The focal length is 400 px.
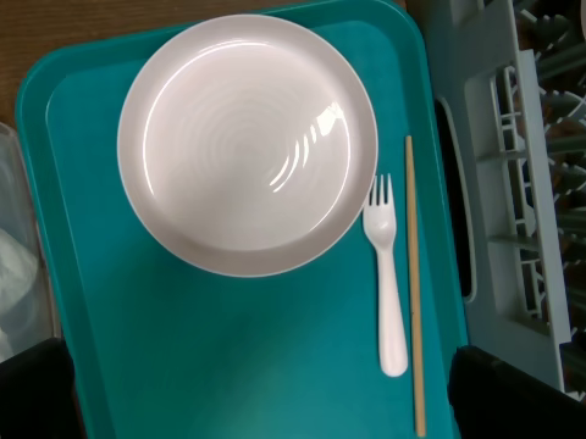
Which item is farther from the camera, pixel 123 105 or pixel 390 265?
pixel 390 265

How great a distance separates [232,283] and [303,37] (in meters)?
0.193

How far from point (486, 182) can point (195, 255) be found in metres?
0.207

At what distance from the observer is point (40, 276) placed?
0.952 ft

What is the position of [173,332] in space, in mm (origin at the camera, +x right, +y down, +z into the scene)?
(-96, 91, 311)

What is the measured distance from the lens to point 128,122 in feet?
0.921

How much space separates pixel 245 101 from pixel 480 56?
0.157 meters

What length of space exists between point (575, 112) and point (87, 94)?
0.359 meters

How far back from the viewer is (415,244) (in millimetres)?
320

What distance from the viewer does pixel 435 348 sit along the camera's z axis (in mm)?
330

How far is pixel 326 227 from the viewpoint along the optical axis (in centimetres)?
30.7

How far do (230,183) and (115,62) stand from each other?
0.416 feet

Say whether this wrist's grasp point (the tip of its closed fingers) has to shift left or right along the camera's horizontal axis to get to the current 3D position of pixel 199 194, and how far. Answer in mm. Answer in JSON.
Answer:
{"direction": "left", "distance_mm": 63}

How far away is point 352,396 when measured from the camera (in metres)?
0.327

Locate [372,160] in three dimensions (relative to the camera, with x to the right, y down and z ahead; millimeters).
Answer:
(58, -43, 297)

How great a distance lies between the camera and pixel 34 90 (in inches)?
11.02

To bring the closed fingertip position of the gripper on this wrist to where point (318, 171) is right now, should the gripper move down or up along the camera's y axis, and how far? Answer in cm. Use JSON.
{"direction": "up", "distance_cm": 7.1}

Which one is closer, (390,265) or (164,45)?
(164,45)

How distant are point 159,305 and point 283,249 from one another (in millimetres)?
109

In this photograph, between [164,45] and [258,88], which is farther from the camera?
[258,88]

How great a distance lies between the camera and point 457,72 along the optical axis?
0.274m

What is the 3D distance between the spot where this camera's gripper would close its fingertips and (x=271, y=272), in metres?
0.199

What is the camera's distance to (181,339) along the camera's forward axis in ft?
1.022

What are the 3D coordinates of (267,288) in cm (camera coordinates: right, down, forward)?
(-2.0, 5.5, 31.5)

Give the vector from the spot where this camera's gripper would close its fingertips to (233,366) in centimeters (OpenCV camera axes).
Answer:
(-4.0, 8.5, 22.2)
